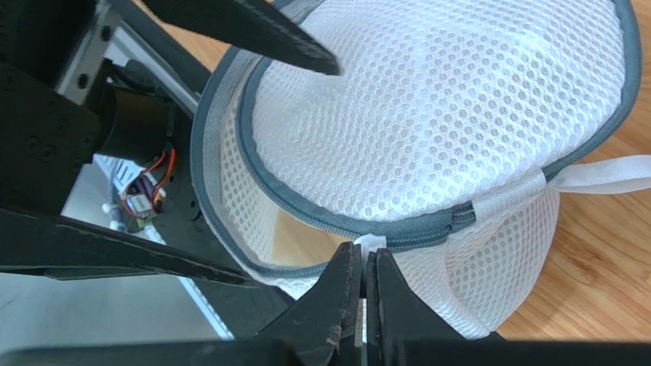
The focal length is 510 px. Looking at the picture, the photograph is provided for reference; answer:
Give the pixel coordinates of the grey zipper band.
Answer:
(404,233)

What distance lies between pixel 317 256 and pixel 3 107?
0.11 meters

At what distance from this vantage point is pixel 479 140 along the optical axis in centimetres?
15.9

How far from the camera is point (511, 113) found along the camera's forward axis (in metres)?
0.16

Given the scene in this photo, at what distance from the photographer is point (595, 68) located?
0.519 ft

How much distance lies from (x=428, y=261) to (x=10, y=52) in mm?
147

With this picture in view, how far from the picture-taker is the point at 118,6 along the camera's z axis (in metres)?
0.60

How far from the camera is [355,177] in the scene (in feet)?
0.56

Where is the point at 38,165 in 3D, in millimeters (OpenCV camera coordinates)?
(-95, -6, 176)

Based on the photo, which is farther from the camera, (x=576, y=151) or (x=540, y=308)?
(x=540, y=308)

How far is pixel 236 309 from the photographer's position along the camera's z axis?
400 millimetres

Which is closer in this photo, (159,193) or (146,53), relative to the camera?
(159,193)

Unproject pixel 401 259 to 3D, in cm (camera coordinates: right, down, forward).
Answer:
(2.5, 2.5, 16.2)

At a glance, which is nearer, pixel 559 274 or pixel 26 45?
pixel 26 45

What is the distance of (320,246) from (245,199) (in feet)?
0.12

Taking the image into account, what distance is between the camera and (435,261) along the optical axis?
166 mm

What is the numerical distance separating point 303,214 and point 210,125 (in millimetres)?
65

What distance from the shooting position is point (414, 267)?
0.17 m
